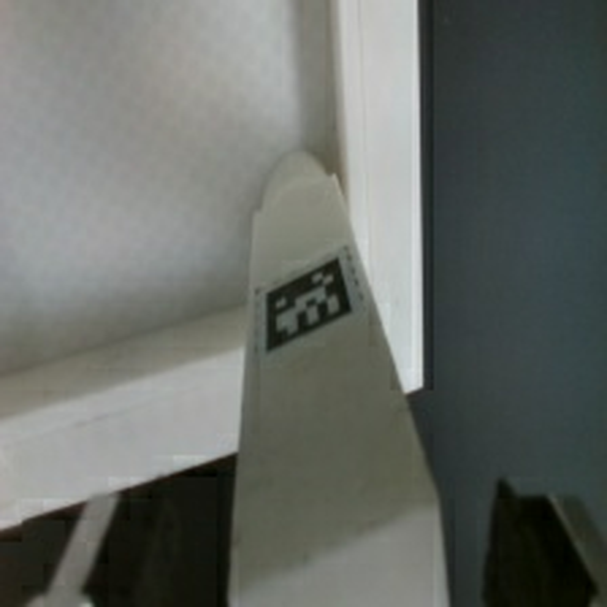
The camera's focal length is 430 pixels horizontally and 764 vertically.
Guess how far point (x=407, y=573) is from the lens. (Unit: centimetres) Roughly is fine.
6
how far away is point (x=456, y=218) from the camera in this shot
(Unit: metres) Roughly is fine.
0.20
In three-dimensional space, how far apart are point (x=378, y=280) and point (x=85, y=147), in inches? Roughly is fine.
5
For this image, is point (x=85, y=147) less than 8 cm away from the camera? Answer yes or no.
no
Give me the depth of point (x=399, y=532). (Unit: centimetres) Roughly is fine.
6
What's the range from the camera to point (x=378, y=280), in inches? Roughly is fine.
7
